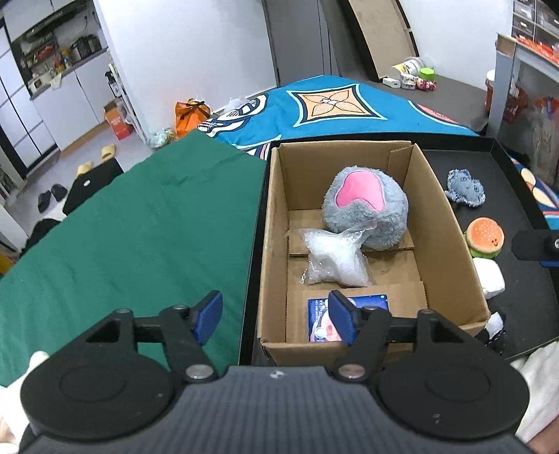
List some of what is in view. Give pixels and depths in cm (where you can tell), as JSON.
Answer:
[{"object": "blue packet", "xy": [316, 323], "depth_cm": 20.4}, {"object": "clear bag", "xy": [334, 258]}, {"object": "grey plush", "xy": [364, 206], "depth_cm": 21.9}, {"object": "box", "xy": [451, 224], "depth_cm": 17.3}]

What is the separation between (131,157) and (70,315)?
143.1 cm

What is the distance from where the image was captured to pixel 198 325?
98mm

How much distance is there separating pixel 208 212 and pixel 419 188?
277 millimetres

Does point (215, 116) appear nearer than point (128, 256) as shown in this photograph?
No

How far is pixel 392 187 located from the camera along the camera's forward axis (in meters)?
0.223

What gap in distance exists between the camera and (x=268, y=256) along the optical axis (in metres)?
0.175

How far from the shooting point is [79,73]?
1448 millimetres

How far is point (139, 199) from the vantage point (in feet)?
1.358

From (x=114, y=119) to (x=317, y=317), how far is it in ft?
6.696

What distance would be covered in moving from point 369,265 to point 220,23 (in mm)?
1527

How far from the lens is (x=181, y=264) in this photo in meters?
0.313

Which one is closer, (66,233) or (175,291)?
(175,291)

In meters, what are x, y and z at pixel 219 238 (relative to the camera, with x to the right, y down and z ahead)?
(-0.073, 0.007, 0.331)

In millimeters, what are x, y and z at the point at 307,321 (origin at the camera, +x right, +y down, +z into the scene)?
(27, 75, 209)

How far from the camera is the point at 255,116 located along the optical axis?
1.672 ft

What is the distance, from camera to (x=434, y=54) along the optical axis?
670 millimetres

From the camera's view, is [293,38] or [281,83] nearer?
[293,38]
